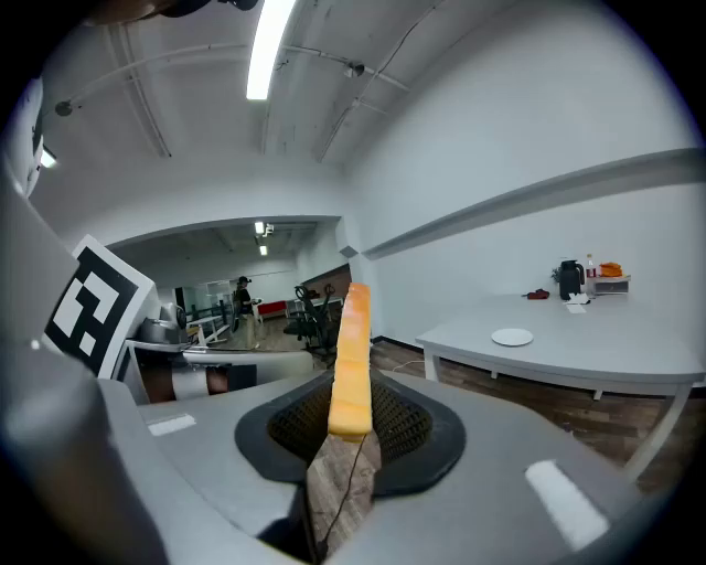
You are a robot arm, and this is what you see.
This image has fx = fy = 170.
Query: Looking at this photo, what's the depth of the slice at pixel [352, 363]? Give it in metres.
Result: 0.102 metres
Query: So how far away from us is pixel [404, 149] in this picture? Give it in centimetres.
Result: 139.1 centimetres
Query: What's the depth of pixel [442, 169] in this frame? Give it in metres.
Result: 1.129 metres
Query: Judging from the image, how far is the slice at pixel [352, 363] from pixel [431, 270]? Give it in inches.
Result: 66.6 inches
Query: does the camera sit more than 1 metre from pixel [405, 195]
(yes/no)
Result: yes
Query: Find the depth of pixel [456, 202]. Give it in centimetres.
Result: 111.6 centimetres
